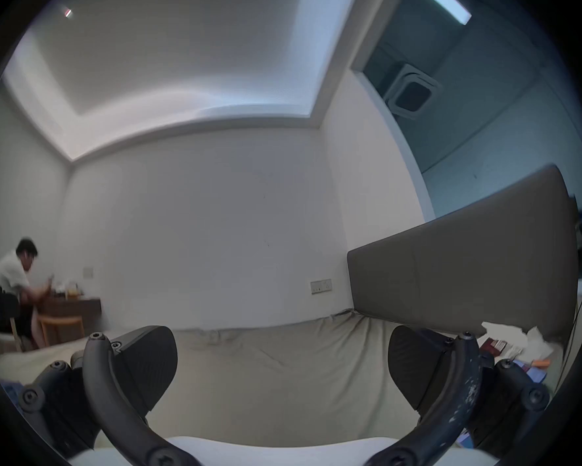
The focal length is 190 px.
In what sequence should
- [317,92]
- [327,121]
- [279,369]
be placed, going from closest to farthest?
[279,369] → [317,92] → [327,121]

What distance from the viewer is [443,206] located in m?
3.39

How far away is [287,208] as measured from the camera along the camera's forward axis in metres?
1.55

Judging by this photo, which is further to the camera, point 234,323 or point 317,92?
point 317,92

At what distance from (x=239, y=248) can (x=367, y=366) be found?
116.2 cm

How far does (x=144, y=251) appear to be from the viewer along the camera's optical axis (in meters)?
1.22

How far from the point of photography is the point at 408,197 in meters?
0.86

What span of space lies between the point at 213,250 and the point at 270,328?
72.3 centimetres

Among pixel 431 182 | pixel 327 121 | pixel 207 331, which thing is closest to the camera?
pixel 207 331

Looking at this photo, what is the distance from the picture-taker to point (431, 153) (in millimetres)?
3207

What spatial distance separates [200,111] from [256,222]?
138.4cm

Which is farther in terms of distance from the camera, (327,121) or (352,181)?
(327,121)

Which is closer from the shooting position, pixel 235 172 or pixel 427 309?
pixel 427 309

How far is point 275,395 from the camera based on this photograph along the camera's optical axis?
42.8 centimetres

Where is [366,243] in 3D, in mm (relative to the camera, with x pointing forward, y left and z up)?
(1282, -551, -77)

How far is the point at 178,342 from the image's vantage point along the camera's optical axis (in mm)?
873

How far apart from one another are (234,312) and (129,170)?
1723mm

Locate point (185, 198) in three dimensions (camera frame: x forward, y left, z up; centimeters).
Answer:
(139.8, 89.0, 29.3)

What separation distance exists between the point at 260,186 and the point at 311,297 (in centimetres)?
100.5

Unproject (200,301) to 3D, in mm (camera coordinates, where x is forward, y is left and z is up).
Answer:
(1233, 680, -517)

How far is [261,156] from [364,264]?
129.0cm

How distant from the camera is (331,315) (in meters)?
1.38

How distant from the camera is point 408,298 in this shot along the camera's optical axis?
0.80 m
